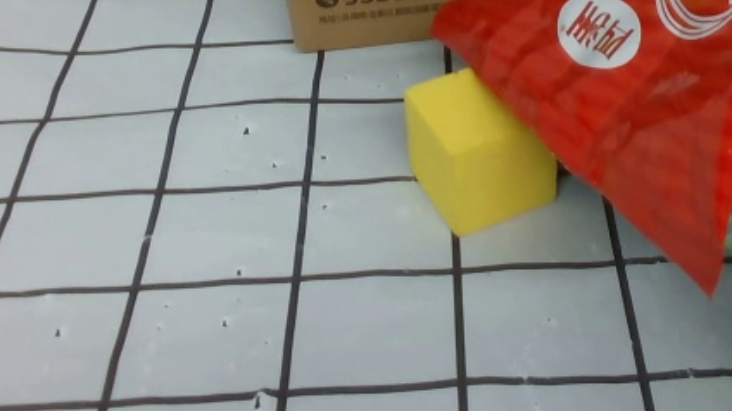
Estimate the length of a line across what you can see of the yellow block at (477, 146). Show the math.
Real size ≈ 4.6 cm
Endpoints: (450, 75), (505, 220)
Size in pixels = sqrt((505 - 450)^2 + (220 - 75)^2) = 155 px
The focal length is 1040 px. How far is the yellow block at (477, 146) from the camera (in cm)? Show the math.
Depth = focal length * real size / size in pixels = 1040 * 4.6 / 155 = 30.9 cm
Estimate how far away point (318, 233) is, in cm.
31.2
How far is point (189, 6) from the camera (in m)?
0.415
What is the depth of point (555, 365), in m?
0.271
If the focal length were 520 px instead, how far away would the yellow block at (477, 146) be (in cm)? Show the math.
Depth = focal length * real size / size in pixels = 520 * 4.6 / 155 = 15.4 cm
